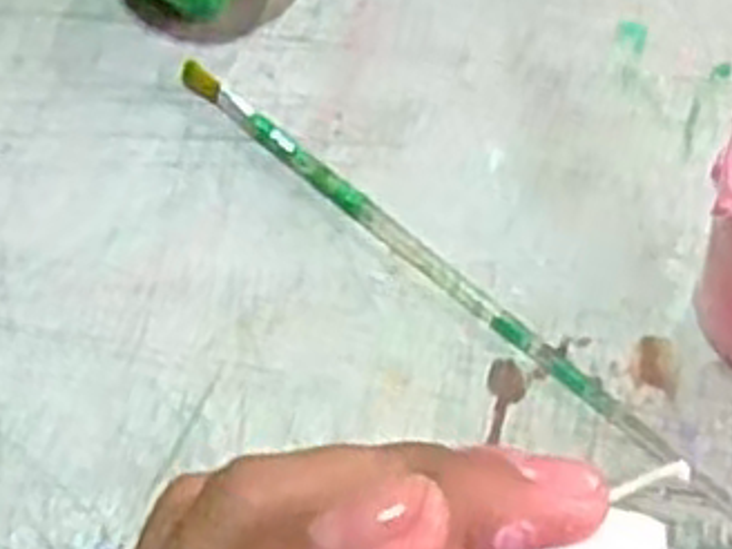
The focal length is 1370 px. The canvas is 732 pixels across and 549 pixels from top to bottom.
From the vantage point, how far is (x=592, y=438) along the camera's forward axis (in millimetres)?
336

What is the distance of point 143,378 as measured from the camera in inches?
13.71

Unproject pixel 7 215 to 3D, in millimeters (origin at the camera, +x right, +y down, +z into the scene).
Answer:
(-99, -16, 374)

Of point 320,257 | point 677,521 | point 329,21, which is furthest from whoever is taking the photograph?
point 329,21

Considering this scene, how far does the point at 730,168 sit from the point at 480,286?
79mm

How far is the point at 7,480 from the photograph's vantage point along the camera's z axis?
1.112ft

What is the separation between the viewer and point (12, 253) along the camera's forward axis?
36.8 cm

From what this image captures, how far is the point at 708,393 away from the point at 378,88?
0.123 metres

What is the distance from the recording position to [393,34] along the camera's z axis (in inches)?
15.55

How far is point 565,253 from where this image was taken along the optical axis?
0.359 m

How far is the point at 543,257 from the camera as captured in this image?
358 mm

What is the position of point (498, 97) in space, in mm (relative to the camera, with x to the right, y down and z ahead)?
(37, -50, 383)

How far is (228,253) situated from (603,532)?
16.4 cm

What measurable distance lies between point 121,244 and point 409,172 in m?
0.080

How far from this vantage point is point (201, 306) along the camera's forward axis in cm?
35.7

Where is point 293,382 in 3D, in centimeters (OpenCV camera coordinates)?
(-1.8, 2.7, 34.7)

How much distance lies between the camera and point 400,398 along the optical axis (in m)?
0.344

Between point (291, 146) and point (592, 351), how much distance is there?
0.098 metres

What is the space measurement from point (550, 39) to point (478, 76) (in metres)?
0.024

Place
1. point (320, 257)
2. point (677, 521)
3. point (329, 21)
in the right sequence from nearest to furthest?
point (677, 521) < point (320, 257) < point (329, 21)

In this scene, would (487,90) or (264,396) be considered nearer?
(264,396)

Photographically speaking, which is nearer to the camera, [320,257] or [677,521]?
[677,521]
